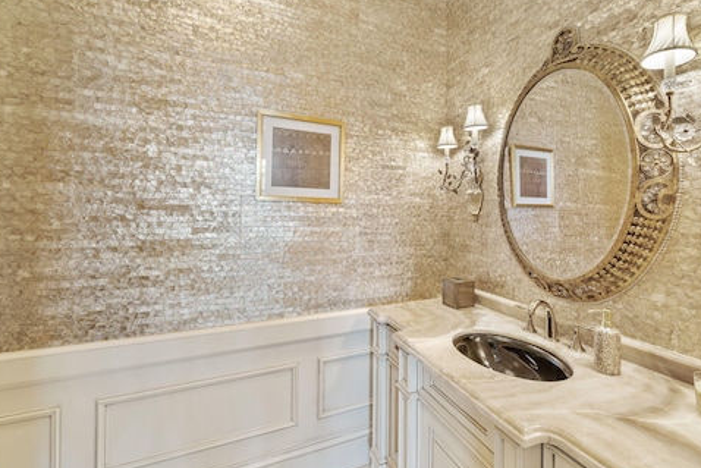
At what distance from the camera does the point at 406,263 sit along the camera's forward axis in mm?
2229

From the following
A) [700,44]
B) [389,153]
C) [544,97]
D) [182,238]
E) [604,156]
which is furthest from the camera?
[389,153]

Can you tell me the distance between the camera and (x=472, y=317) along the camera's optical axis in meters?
1.76

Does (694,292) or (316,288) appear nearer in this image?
(694,292)

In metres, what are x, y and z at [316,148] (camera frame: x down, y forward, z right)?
(-0.50, 1.97, -0.18)

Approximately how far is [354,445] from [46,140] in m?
2.19

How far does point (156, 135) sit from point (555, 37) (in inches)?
76.8

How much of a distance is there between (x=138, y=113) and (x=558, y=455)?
2.09 metres

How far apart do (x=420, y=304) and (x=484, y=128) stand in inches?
44.1

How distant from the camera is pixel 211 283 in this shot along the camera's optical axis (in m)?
1.84

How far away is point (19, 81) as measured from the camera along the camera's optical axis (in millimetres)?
1555

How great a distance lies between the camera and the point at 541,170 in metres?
1.55

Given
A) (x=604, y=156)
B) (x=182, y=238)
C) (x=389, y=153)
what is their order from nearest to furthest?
(x=604, y=156) → (x=182, y=238) → (x=389, y=153)

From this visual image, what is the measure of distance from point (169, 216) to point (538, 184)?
5.97 feet

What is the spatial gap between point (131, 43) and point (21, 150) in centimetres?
65

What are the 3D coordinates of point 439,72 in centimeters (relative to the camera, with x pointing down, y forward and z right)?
(-115, 226, 64)

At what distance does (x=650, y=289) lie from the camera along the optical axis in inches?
43.6

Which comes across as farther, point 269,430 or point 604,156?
point 269,430

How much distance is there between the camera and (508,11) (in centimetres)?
171

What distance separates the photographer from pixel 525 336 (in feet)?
4.77

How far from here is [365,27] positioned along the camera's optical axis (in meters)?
2.04

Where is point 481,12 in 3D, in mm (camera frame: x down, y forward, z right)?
(-1368, 1909, 818)
